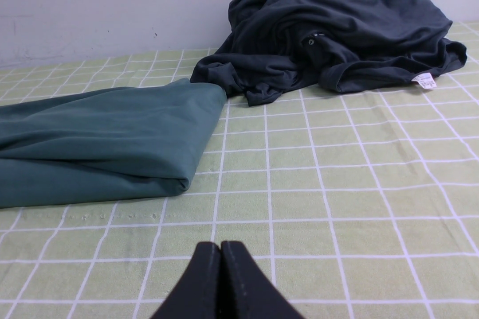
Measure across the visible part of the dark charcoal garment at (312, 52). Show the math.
True span ≈ 32.8 cm
Edge pixels: (215, 52), (465, 52)
Span in the image = 465 − 215 = 250 px
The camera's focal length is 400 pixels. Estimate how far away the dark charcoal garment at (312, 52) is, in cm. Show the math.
Depth = focal length × true span ÷ span in the image = 400 × 32.8 ÷ 250 = 52.5 cm
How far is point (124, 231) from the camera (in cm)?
35.0
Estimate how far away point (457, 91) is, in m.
0.478
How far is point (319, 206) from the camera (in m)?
0.344
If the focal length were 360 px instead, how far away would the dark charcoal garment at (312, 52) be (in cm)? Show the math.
Depth = focal length × true span ÷ span in the image = 360 × 32.8 ÷ 250 = 47.2 cm
